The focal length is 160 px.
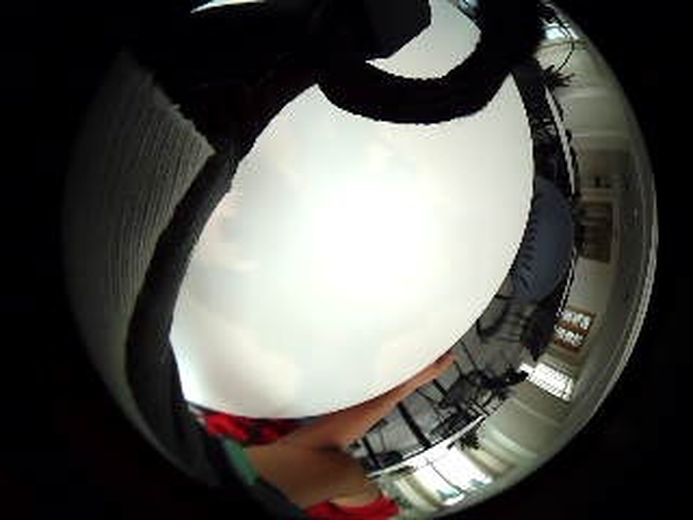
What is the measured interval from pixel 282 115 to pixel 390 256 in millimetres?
110

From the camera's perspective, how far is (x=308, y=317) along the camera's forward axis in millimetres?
96

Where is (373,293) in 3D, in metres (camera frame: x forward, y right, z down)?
(0.104, 0.014, 0.028)

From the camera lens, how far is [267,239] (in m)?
0.083

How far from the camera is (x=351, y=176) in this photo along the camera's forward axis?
0.088 meters

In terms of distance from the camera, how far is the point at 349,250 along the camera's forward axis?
0.095 metres

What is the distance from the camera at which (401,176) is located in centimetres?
9.5

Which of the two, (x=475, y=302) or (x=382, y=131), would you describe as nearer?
(x=382, y=131)

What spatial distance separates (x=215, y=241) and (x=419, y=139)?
0.143 meters

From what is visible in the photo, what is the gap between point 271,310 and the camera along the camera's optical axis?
9.0 cm

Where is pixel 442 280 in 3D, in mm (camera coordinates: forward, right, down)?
(120, 73, 25)

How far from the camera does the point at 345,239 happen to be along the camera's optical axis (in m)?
0.093

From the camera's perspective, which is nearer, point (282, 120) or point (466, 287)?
point (282, 120)

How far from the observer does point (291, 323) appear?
0.094 meters

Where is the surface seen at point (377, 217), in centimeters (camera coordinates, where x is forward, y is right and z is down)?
(9.6, 1.5, -1.9)

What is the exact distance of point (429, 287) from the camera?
0.117m

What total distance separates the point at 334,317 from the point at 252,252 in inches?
2.51

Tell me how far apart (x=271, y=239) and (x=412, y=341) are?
0.135 m

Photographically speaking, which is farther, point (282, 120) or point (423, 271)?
point (423, 271)

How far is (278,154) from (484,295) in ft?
0.761

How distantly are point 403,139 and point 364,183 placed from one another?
0.137 ft
